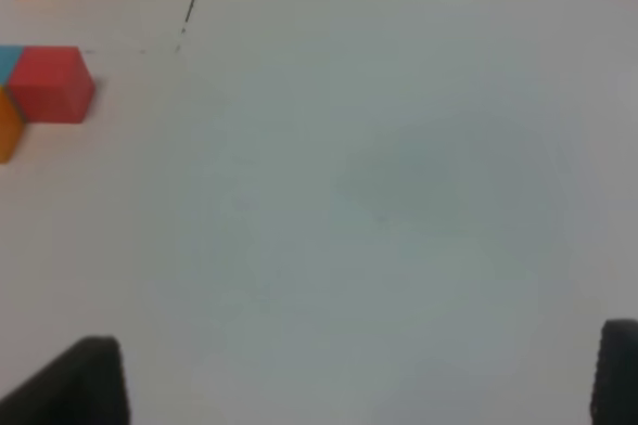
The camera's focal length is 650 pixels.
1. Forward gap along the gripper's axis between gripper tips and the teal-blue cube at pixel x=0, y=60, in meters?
0.339 meters.
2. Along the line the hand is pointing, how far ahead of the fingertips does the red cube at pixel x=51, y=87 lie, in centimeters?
31.8 centimeters.
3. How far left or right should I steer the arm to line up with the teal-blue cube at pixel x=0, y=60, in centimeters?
21.9 centimeters left.
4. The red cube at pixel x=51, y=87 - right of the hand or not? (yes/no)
No.
